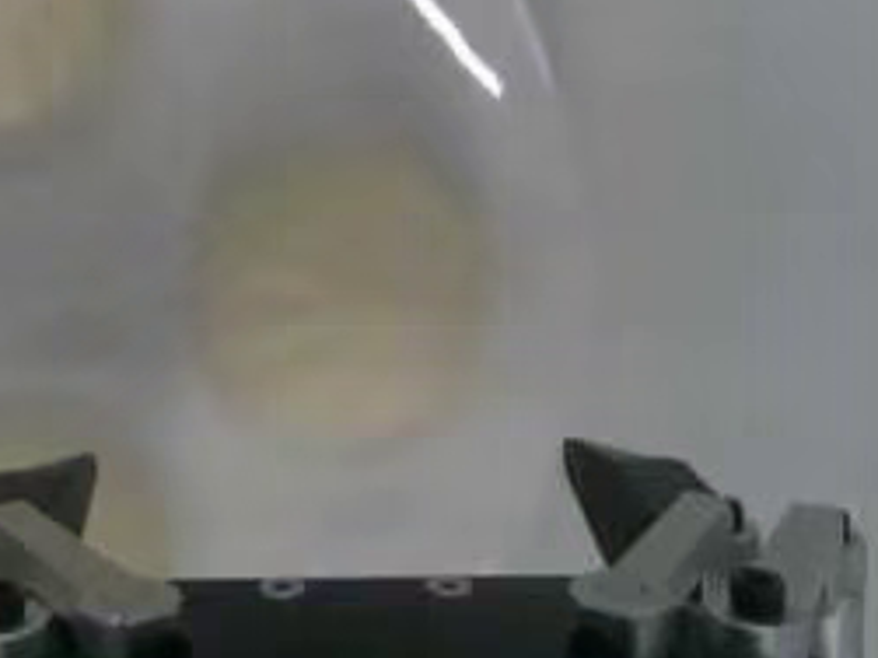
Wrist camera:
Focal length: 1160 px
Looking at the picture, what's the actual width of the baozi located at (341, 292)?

76 mm.

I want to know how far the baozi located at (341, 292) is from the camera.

311 mm.

